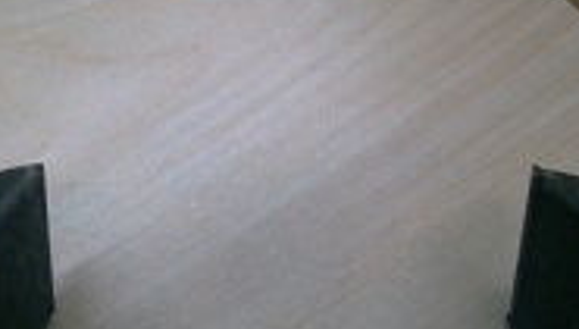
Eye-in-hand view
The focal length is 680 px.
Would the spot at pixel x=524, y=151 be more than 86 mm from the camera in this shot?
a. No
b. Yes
b.
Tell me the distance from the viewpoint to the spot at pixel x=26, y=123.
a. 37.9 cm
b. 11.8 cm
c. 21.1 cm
b.
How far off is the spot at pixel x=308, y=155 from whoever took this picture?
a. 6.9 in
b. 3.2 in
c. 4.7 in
c.
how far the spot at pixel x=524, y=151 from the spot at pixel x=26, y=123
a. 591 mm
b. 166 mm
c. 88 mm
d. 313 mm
c.
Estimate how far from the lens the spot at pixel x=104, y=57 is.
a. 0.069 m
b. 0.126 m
b.
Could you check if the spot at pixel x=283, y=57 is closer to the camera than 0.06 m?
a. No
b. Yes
a.
